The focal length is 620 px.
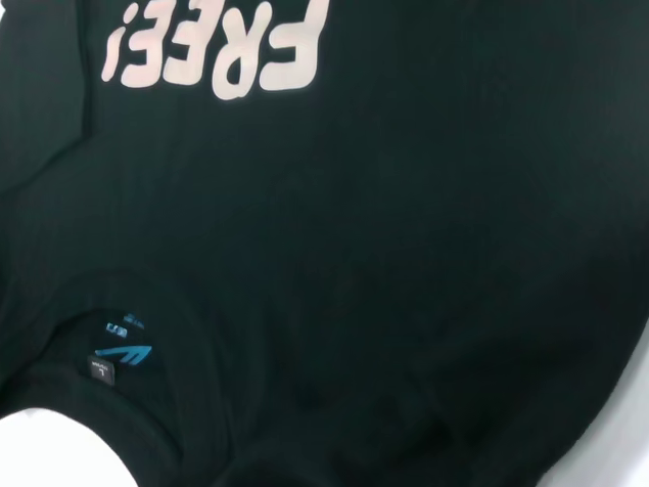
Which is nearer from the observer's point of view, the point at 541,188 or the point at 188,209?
the point at 541,188

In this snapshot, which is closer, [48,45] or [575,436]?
[575,436]

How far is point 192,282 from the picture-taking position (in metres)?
0.298

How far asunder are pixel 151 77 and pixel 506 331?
251 millimetres

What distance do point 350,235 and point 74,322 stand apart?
0.184 metres

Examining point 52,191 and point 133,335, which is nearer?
point 133,335

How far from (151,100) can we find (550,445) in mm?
270

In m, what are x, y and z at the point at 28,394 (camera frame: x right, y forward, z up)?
(-0.170, 0.360, -0.086)

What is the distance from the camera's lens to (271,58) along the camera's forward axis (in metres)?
0.299

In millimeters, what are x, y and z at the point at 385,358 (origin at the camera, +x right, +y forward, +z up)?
(23, 228, -42)

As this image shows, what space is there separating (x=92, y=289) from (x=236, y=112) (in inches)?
5.08

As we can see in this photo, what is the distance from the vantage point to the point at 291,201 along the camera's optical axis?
0.272 m

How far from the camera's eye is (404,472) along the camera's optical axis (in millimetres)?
216

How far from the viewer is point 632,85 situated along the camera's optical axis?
19.5cm

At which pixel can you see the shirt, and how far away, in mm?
(426,255), 226 mm

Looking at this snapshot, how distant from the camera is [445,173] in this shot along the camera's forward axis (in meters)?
0.229

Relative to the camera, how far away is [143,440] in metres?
0.287

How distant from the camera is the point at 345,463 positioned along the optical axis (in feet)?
0.750
